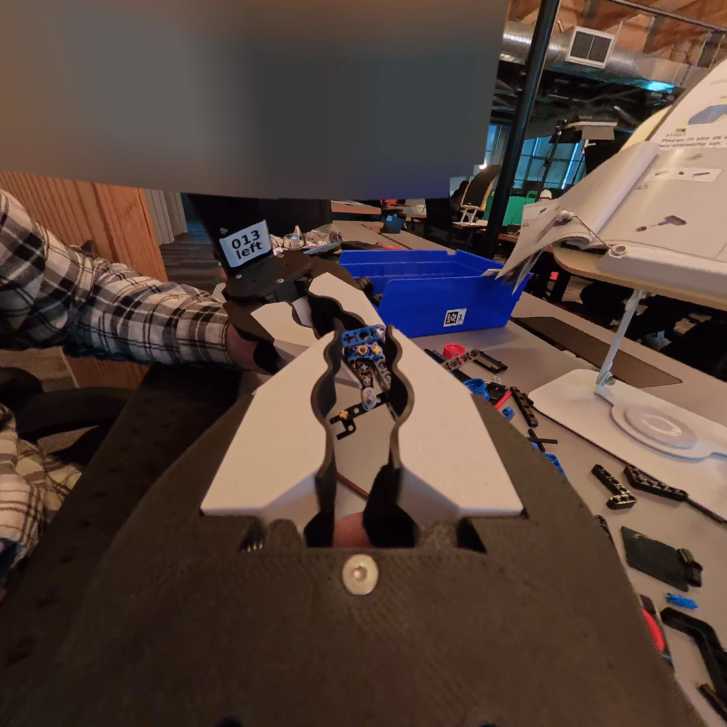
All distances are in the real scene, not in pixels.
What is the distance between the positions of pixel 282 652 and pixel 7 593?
22.7cm

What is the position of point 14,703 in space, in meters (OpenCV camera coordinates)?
(-0.146, 0.142, 0.127)

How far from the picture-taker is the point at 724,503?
259 mm

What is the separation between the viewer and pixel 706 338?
62.43 inches

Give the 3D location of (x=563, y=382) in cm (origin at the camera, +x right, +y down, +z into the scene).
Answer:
(27.1, 2.5, 41.3)

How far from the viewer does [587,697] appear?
0.038 meters

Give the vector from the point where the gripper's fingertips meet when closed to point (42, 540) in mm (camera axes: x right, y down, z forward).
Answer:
(-194, 121, 31)

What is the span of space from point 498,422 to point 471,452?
0.015 meters

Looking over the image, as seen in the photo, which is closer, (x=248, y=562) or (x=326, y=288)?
(x=248, y=562)

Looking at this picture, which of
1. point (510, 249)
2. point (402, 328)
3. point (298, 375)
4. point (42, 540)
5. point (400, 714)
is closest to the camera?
point (400, 714)

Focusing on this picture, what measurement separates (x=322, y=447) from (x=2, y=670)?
0.652ft

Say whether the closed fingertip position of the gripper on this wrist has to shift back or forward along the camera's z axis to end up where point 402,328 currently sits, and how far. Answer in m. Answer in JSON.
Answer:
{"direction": "forward", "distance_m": 0.341}

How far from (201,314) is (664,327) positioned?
241.4 centimetres

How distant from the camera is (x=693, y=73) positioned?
15.025ft

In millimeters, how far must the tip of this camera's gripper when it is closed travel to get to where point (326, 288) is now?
86

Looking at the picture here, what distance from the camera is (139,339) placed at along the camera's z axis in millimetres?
316

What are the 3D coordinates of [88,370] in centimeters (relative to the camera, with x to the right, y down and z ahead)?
(-58.0, 1.5, 64.4)

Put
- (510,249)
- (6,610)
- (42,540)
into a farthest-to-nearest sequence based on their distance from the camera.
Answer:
1. (510,249)
2. (42,540)
3. (6,610)

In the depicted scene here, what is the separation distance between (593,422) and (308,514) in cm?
38.5

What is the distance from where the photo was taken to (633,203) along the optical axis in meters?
0.305

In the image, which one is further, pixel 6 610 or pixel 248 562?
pixel 6 610

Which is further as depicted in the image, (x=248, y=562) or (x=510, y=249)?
(x=510, y=249)

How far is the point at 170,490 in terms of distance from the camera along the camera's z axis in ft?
0.217

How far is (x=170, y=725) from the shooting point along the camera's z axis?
36 mm

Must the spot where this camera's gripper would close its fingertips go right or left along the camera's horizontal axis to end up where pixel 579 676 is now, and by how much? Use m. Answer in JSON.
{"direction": "right", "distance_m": 0.028}

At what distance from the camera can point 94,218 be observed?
522mm

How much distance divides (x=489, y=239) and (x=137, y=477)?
3.879ft
